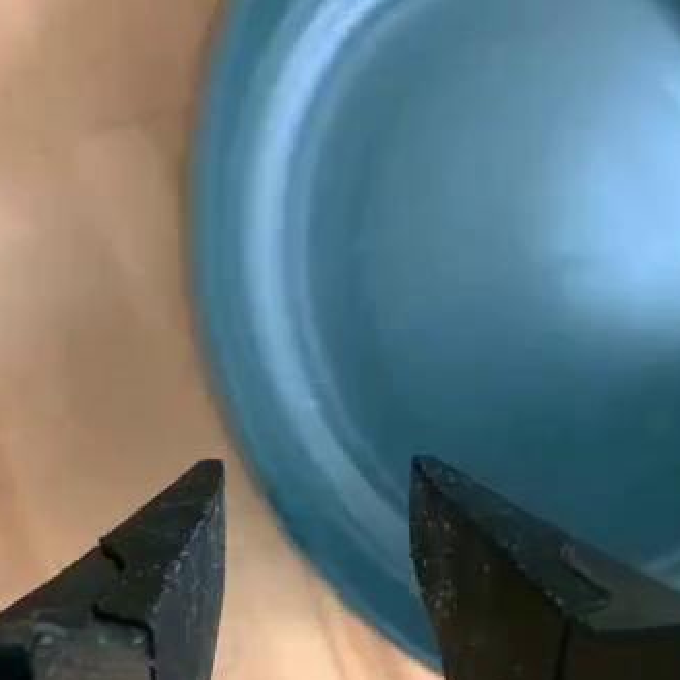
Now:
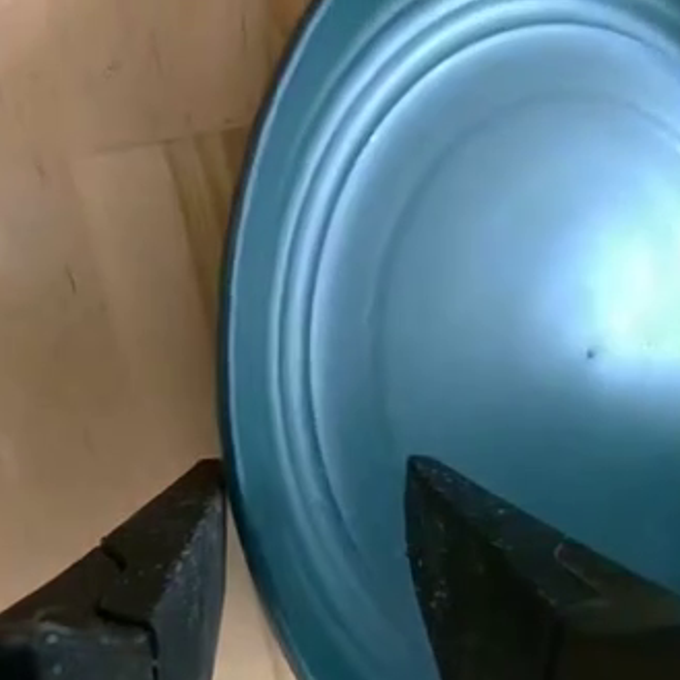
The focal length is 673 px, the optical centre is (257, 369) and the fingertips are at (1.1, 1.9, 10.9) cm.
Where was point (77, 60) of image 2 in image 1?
[62, 57]
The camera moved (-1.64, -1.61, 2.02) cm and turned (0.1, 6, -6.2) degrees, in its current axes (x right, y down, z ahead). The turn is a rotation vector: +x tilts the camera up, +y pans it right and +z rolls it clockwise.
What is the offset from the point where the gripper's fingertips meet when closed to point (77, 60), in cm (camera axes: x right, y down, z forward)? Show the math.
Match in image 1: (62, 57)
Lens distortion: small
Without the rotation = (62, 57) rotated by (-0.1, -6, 6.2) degrees = (20, 24)
Parallax in x = 20 - 77 = -57 px
Pixels from centre = 20 - 257 = -237 px
Depth = (focal length * move right - pixels from centre * move ahead) / parallax = (673 * (-1.64) - (-237) * 2.02) / (-57) = (-1103.72 - (-478.74)) / (-57) = -624.98 / (-57) = 11.0 cm
Right of the camera = (x - centre x) * depth / focal length = (77 - 257) * 11.0 / 673 = -2.9 cm
Down from the camera = (y - centre y) * depth / focal length = (60 - 369) * 11.0 / 673 = -5.1 cm
From the fingertips = (right, down, depth) - fingertips = (-2.9, -5.1, 11.0) - (1.1, 1.9, 10.9) = (-4.0, -7.0, 0.1) cm
Is that point where the fingertips would close? no
